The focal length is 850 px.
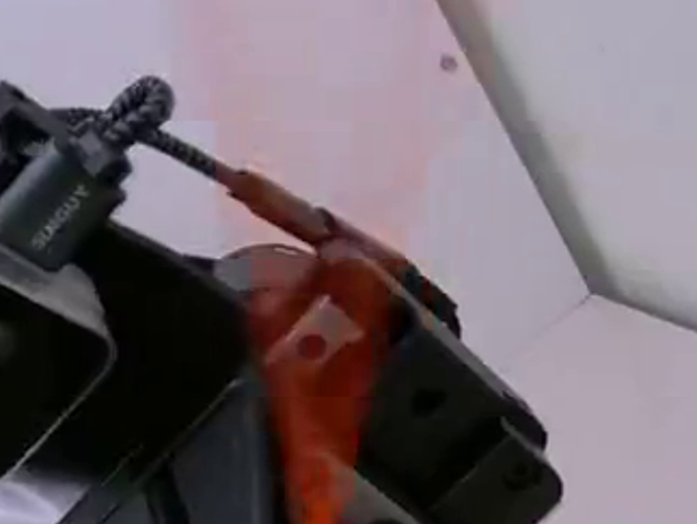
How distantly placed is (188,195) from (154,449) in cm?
63.1

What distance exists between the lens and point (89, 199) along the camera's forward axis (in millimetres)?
144

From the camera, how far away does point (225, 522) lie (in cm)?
13.7

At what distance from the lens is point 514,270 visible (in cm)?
90.5

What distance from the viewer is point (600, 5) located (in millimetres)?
681

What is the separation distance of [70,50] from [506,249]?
0.467 metres

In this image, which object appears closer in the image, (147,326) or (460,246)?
(147,326)

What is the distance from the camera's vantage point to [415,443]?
0.564 ft

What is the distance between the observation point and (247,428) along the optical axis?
0.145 m

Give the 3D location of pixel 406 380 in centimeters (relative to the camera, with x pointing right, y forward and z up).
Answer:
(1.1, 16.8, -2.4)

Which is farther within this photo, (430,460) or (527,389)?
(527,389)

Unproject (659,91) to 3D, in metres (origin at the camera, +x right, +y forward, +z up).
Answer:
(0.240, 0.676, 0.131)

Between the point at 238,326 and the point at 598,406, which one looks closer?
the point at 238,326

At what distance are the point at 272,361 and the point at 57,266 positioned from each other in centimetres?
4.6

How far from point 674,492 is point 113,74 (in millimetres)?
579

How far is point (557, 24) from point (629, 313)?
304mm

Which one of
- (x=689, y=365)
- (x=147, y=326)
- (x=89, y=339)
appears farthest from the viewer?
(x=689, y=365)

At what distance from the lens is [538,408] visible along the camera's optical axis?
809mm

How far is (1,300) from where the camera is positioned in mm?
137

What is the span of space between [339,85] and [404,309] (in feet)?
2.216

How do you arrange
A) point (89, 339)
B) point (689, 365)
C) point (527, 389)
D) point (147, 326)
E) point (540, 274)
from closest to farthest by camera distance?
point (89, 339) → point (147, 326) → point (689, 365) → point (527, 389) → point (540, 274)

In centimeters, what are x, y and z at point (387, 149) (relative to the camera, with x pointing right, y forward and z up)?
(3.7, 84.3, 10.8)

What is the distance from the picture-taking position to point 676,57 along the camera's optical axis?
63.5 cm
